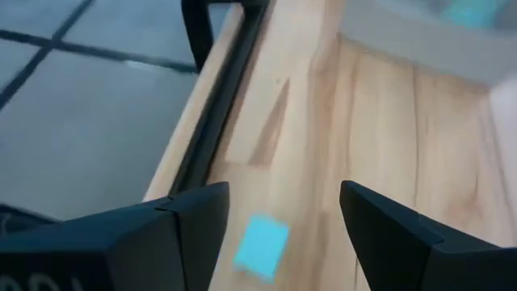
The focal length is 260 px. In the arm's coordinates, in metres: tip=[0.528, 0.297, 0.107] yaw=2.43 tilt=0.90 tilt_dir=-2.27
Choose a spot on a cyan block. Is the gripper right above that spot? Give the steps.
Cyan block: pixel (257, 258)
Going straight down, the gripper lands at: (278, 243)
Error right in the picture ≈ -0.015 m
Error up in the picture ≈ -0.010 m
Picture right, in the arm's axes = (cos(yaw), sin(yaw)) = (cos(2.43), sin(2.43)) = (-0.757, 0.653)
Picture up, in the arm's axes = (-sin(yaw), cos(yaw)) = (-0.653, -0.757)
Move = error right × picture right + error up × picture up = -0.015 × (-0.757, 0.653) + (-0.010) × (-0.653, -0.757) = (0.018, -0.002) m
Goal = tip + move = (0.528, 0.297) + (0.018, -0.002) = (0.546, 0.295) m
Distance to move = √(0.018² + (-0.002)²) = 0.018 m
Lined up (within 0.02 m)? 0.018 < 0.02, so yes
